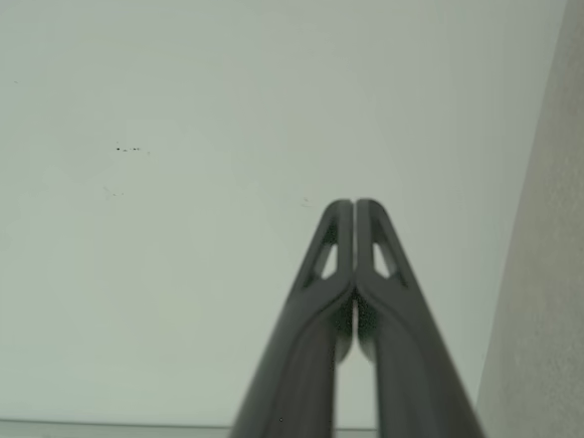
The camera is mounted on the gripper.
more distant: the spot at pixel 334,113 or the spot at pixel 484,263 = The spot at pixel 484,263
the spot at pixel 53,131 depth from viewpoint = 733 mm
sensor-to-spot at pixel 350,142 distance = 678 mm
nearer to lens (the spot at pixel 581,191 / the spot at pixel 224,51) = The spot at pixel 581,191
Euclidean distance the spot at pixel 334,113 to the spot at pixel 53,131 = 403 mm
